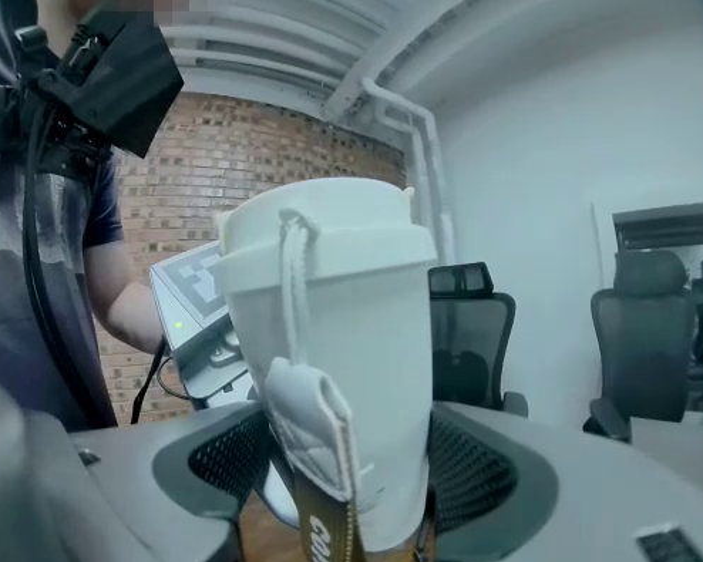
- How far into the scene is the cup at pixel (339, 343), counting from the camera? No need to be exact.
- Somewhere near 56 mm.
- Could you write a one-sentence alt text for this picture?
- A white lidded cup with a strap is held up close in a room with mesh office chairs and a person standing to the left.
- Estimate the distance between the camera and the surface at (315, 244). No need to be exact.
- Depth: 54 mm.
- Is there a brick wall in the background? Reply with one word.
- Yes
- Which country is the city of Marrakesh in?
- Morocco
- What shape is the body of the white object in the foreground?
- A cylinder that tapers toward the bottom
